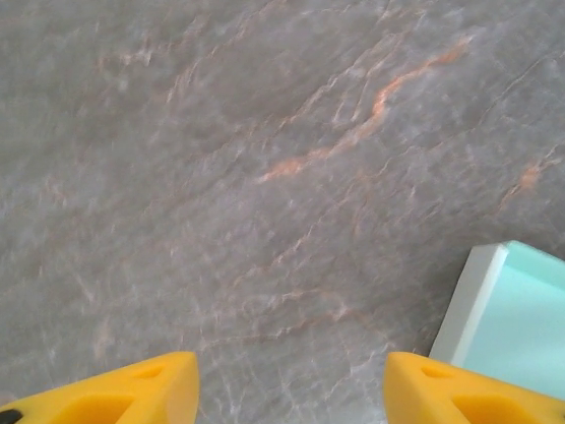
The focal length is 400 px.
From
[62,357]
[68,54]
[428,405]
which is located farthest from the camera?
[68,54]

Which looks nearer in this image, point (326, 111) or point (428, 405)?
point (428, 405)

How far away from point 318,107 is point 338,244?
3.71 inches

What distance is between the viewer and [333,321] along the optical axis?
25.9 centimetres

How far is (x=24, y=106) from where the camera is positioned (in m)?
0.272

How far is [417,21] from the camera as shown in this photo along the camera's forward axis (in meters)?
0.281

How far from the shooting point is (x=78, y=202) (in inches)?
10.47

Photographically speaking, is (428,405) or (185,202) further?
(185,202)

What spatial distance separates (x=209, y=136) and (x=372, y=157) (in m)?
0.111

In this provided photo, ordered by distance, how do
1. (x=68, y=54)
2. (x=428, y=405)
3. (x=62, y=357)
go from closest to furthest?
(x=428, y=405) → (x=62, y=357) → (x=68, y=54)

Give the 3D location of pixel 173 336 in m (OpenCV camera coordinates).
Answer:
(-0.071, 0.081, 0.258)

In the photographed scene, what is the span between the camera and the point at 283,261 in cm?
26.3

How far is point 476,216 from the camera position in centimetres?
26.7

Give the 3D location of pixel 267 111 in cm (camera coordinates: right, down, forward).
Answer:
(-1.0, -6.8, 27.3)

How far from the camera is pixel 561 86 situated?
0.910ft

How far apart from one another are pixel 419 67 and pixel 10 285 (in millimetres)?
311

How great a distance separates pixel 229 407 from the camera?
253 mm

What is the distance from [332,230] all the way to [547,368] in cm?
16.8

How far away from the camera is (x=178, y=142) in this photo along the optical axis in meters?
0.271

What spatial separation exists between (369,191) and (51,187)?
21.3 cm

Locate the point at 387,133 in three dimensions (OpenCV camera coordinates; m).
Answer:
(0.072, -0.053, 0.273)

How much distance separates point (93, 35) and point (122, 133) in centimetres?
7.3

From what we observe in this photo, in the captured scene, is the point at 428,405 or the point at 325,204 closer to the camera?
the point at 428,405
